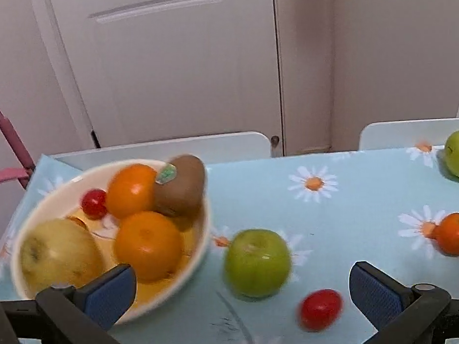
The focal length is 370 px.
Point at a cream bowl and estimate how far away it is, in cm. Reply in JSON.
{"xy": [52, 206], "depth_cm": 35.9}
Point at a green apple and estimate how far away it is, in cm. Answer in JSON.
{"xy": [257, 262], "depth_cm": 26.4}
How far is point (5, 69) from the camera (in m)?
0.908
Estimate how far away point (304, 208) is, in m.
0.359
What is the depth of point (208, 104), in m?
1.348
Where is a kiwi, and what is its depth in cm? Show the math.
Pixel: (181, 184)
Opposite edges: (154, 186), (204, 186)
Size in the image = 204 - 154 = 50 px
Physical size: about 4.3 cm
Depth = focal length * physical size / size in the image = 370 * 4.3 / 50 = 31.8 cm
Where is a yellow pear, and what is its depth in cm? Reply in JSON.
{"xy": [59, 255], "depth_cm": 25.5}
